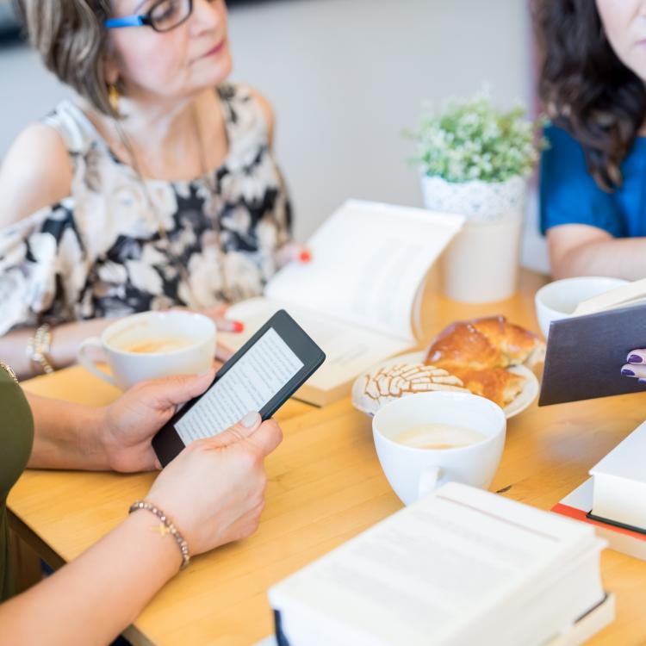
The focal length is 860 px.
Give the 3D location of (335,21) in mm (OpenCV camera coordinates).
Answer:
(37, -891, 2551)

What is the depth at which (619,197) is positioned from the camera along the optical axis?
1.50 meters

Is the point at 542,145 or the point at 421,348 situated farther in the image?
the point at 542,145

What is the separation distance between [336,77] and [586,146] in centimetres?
129

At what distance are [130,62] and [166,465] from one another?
32.0 inches

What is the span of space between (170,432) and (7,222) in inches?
23.9

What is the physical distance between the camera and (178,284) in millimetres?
1571

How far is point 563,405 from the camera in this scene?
1.00 meters

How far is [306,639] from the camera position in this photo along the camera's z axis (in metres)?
0.59

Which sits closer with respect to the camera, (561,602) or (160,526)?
(561,602)

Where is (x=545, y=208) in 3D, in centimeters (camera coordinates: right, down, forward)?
(39, -20, 151)

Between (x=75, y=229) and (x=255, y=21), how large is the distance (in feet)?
3.97

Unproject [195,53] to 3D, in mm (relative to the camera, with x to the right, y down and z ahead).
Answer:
(-210, -446, 1432)

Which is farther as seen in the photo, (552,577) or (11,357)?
(11,357)

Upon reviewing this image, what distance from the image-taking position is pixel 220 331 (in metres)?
1.28

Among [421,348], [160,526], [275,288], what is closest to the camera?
[160,526]

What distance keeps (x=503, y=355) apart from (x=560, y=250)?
48cm

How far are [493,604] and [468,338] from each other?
1.68 ft

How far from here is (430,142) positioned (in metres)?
1.32

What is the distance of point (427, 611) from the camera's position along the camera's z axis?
0.54m

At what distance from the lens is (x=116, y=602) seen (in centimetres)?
70

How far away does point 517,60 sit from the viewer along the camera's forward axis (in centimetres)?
313

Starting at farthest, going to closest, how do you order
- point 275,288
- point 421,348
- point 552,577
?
1. point 275,288
2. point 421,348
3. point 552,577
